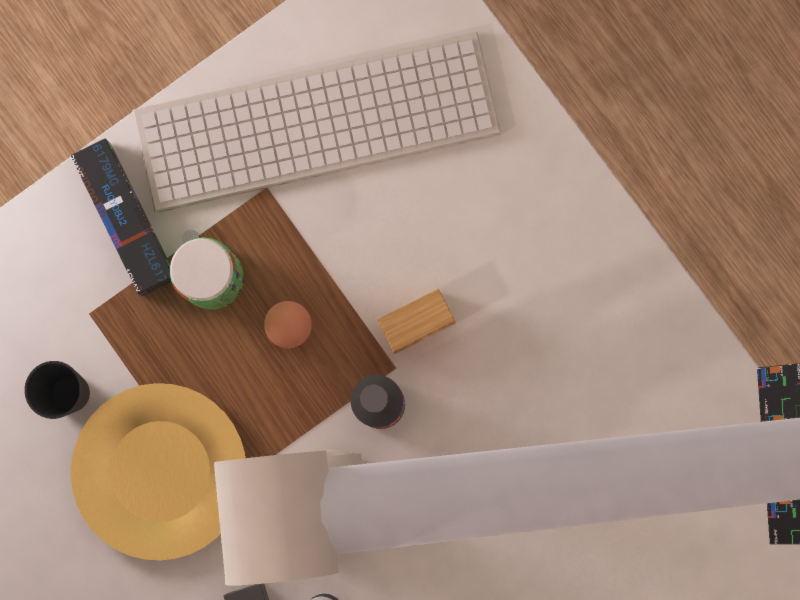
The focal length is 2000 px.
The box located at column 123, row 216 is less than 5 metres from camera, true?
yes
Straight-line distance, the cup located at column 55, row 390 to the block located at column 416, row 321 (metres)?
The direct distance between the cup located at column 55, row 390 and the block located at column 416, row 321 works out to 0.45 metres.
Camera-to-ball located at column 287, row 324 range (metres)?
The camera's distance to the ball located at column 287, row 324 comes out to 2.38 metres.
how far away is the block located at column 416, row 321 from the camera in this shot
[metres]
The block located at column 416, row 321 sits 2.39 metres from the camera.
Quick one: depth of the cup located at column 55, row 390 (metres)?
The camera depth at the cup located at column 55, row 390 is 2.44 metres.
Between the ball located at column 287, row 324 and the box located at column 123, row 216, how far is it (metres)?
As the crow flies, the box located at column 123, row 216 to the ball located at column 287, row 324 is 0.24 metres.
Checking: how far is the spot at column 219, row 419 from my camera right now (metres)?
The spot at column 219, row 419 has a depth from the camera of 2.42 metres.
